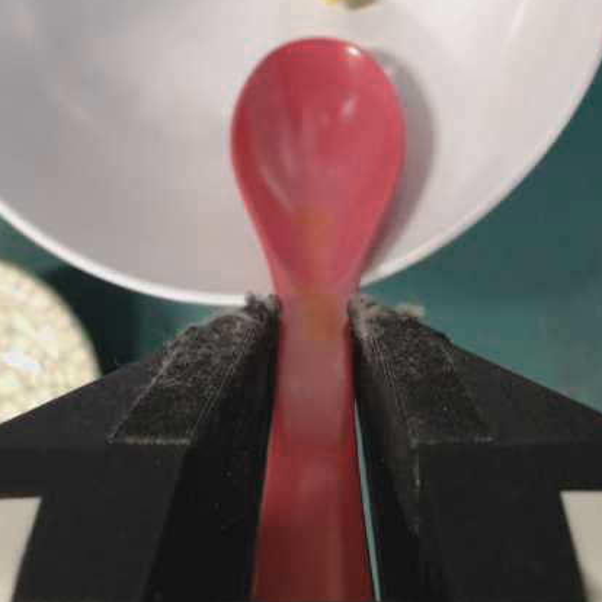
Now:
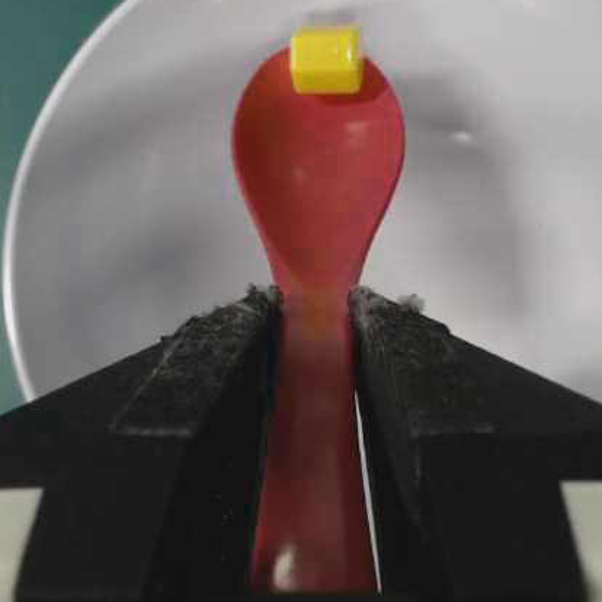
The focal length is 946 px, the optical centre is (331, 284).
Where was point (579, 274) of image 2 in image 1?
out of view
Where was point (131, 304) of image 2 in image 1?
out of view
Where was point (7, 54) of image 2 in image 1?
out of view
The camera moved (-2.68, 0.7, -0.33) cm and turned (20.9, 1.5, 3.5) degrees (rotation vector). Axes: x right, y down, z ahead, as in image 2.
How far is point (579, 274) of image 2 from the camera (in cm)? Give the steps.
In image 1: out of view, so can't triangulate
Depth by eye ≈ 22.7 cm
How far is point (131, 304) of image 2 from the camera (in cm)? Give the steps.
In image 1: out of view, so can't triangulate
Depth by eye ≈ 23.8 cm
